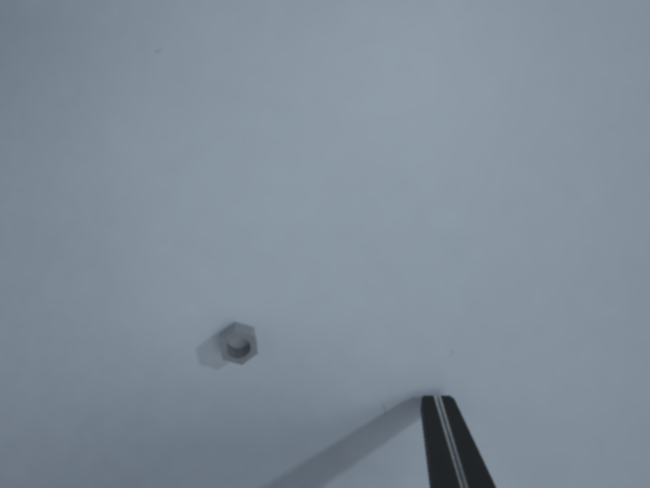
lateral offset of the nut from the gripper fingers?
5.8 centimeters left, approximately.
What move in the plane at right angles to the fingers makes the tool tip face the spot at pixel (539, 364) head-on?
That's 3.4 centimeters right and 0.7 centimeters up.
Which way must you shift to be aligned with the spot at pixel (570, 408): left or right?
Right, no doubt.
